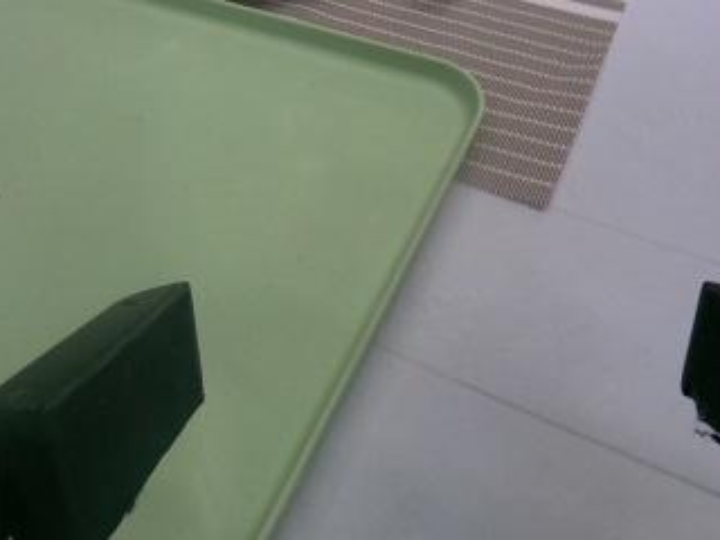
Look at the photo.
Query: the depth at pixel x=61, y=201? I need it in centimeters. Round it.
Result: About 24 cm
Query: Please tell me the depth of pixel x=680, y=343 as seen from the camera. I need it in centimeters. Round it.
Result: About 18 cm
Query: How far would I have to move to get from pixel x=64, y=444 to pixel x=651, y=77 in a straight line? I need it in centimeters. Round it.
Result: About 30 cm
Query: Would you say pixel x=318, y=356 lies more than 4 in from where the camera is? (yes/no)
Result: Yes
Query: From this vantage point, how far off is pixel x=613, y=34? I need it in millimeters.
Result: About 270 mm
